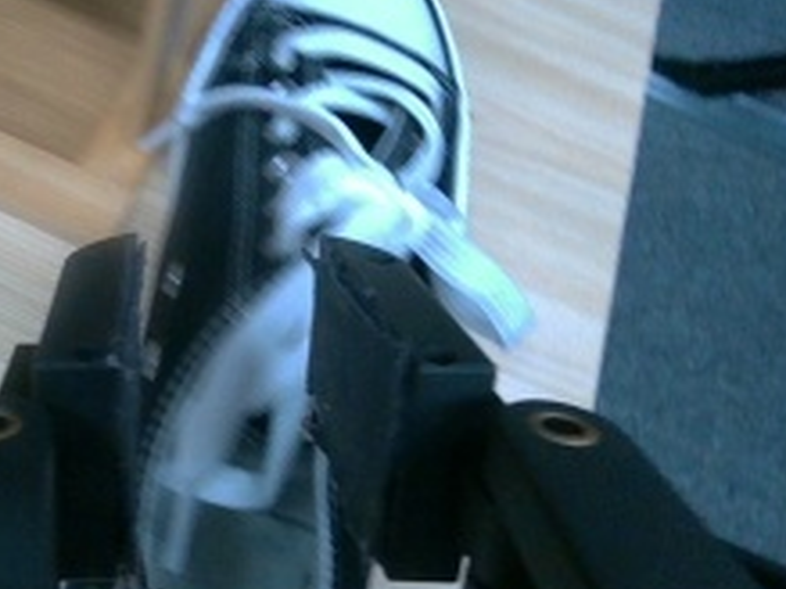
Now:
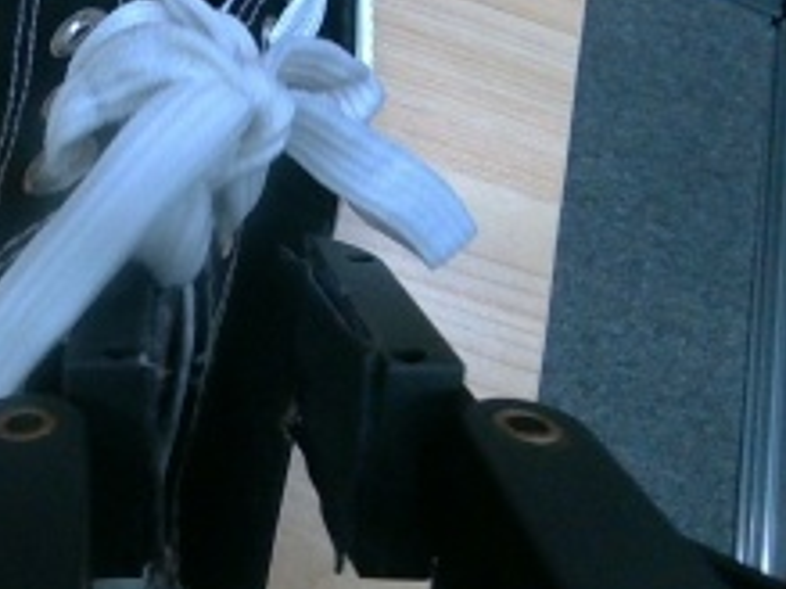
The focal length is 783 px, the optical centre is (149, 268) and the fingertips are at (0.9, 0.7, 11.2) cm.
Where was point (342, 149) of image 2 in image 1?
[447, 247]
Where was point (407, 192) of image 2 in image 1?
[488, 284]
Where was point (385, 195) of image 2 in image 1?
[473, 281]
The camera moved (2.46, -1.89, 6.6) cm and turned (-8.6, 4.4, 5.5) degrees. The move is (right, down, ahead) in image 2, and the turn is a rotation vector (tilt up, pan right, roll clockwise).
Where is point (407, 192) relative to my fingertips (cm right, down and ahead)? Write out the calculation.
In image 1: (488, 284)
Lens distortion: small
Without the rotation = (488, 284) rotated by (8.6, -4.4, -5.5) degrees = (416, 138)
Disparity in y = 138 - 192 = -54 px
Pixels from centre = 138 - 268 = -130 px
Depth = (focal length · move down - pixels from centre · move ahead) / disparity = (783 · (-1.89) - (-130) · 6.6) / (-54) = (-1479.87 - (-858)) / (-54) = -621.87 / (-54) = 11.5 cm
Right of the camera = (x - centre x) · depth / focal length = (407 - 149) · 11.5 / 783 = 3.8 cm
Down from the camera = (y - centre y) · depth / focal length = (192 - 268) · 11.5 / 783 = -1.1 cm
Offset = (right, down, depth) - fingertips = (3.8, -1.1, 11.5) - (0.9, 0.7, 11.2) = (2.9, -1.8, 0.3) cm
Between the fingers? maybe
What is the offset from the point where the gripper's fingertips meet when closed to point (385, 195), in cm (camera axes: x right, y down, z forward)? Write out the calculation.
In image 1: (473, 281)
Lens distortion: small
Without the rotation = (473, 281) rotated by (8.6, -4.4, -5.5) degrees = (402, 136)
Disparity in y = 136 - 195 = -59 px
Pixels from centre = 136 - 268 = -132 px
Depth = (focal length · move down - pixels from centre · move ahead) / disparity = (783 · (-1.89) - (-132) · 6.6) / (-59) = (-1479.87 - (-871.2)) / (-59) = -608.67 / (-59) = 10.3 cm
Right of the camera = (x - centre x) · depth / focal length = (385 - 149) · 10.3 / 783 = 3.1 cm
Down from the camera = (y - centre y) · depth / focal length = (195 - 268) · 10.3 / 783 = -1.0 cm
Offset = (right, down, depth) - fingertips = (3.1, -1.0, 10.3) - (0.9, 0.7, 11.2) = (2.2, -1.7, -0.9) cm
Between the fingers? no
